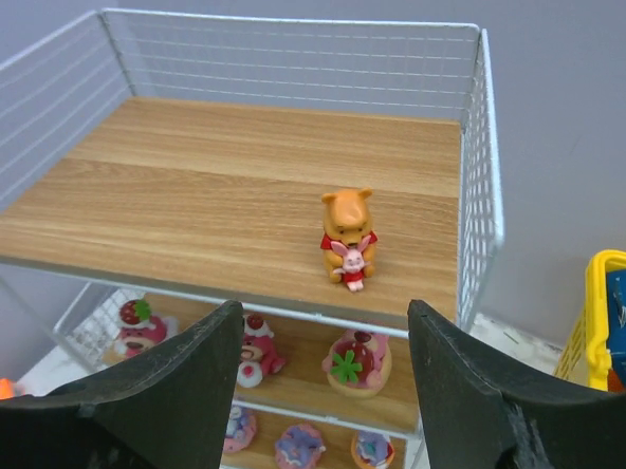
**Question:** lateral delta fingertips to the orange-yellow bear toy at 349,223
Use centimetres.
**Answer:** right: 1.0

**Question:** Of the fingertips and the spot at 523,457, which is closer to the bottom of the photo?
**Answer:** the spot at 523,457

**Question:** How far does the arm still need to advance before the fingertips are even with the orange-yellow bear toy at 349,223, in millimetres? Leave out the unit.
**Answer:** 54

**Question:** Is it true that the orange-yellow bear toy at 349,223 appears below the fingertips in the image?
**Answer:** no

